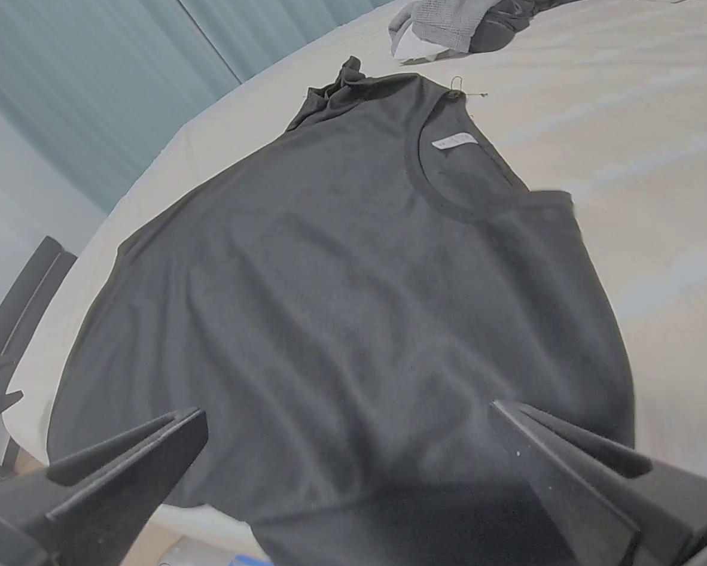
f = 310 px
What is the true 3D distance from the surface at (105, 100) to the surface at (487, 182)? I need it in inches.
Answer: 86.2 in
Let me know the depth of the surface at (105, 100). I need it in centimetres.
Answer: 133.4 cm
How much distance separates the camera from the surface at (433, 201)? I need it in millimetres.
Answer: 207 mm
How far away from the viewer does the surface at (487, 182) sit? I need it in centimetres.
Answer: 19.1 cm
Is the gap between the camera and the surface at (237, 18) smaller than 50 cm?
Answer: No
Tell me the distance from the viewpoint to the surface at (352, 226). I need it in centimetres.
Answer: 23.4 cm
